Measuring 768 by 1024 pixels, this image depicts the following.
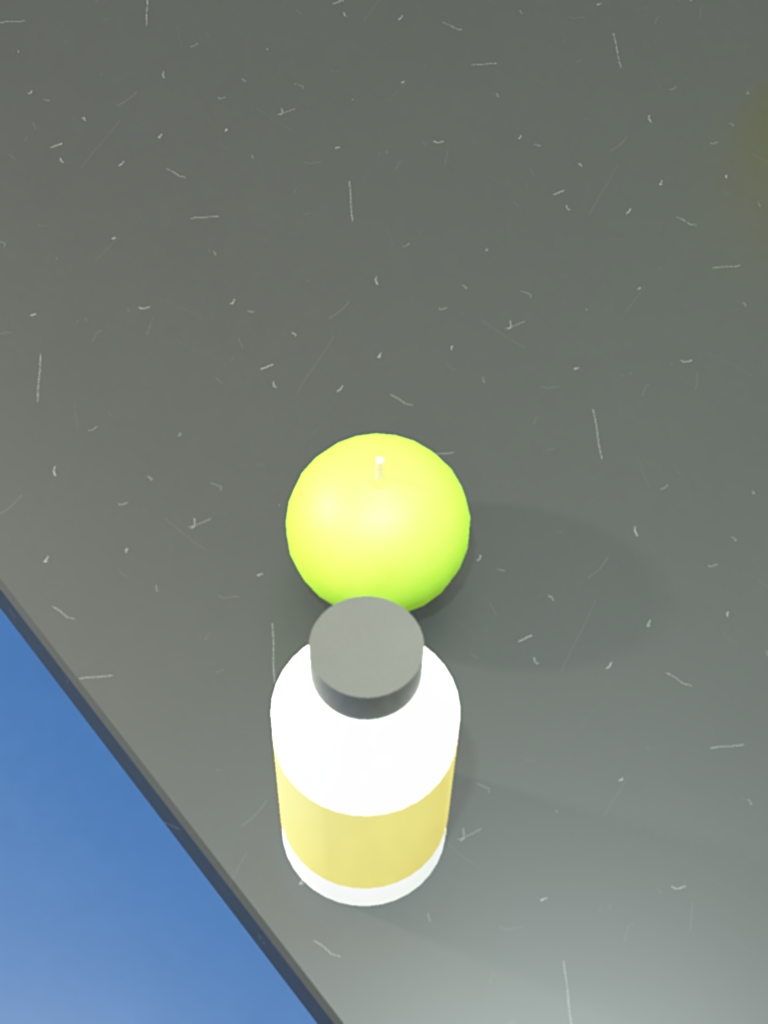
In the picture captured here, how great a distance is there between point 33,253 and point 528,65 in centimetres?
23.6

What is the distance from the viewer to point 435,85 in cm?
71.2

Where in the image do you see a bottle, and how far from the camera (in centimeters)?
[365, 753], 43.0 centimeters

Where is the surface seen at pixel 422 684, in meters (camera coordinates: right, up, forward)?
(0.010, -0.046, 0.433)

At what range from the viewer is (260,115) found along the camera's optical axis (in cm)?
70.0

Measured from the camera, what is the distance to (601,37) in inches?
28.77

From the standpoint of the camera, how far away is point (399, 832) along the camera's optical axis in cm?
46.2

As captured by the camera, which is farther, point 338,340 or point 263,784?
point 338,340

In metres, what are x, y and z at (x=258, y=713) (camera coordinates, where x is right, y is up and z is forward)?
(-0.042, -0.068, 0.544)

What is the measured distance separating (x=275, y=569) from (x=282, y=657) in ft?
0.116

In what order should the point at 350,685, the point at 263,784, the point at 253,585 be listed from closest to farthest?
the point at 350,685
the point at 263,784
the point at 253,585

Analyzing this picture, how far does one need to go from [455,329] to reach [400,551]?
14.3cm

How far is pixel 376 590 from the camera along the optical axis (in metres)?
0.529

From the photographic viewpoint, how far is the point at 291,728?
44.0cm

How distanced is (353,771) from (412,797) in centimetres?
2.2

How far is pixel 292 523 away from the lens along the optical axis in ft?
1.769

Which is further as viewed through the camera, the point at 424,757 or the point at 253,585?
the point at 253,585

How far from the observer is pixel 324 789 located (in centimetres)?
43.8
